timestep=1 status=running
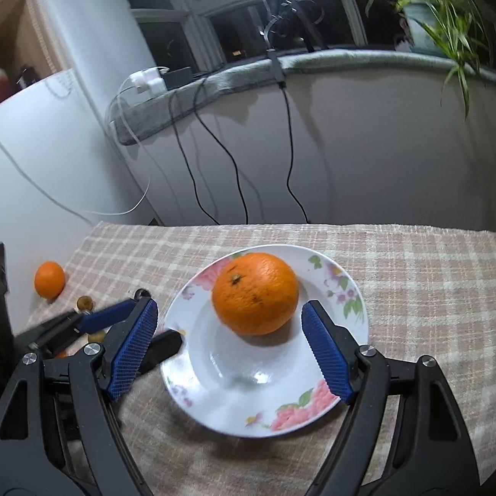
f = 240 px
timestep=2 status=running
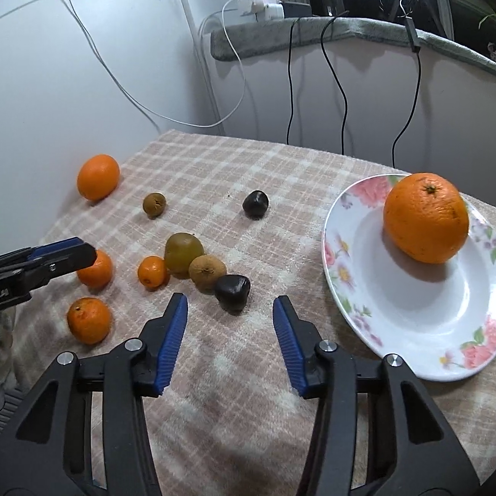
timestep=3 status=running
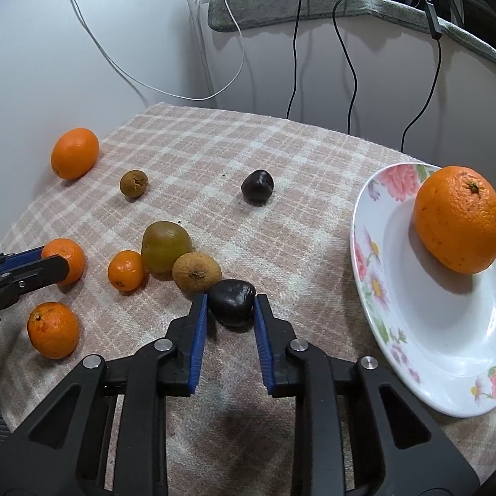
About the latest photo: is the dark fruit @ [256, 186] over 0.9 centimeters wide Yes
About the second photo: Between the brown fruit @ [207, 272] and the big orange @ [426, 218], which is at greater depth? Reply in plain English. The brown fruit.
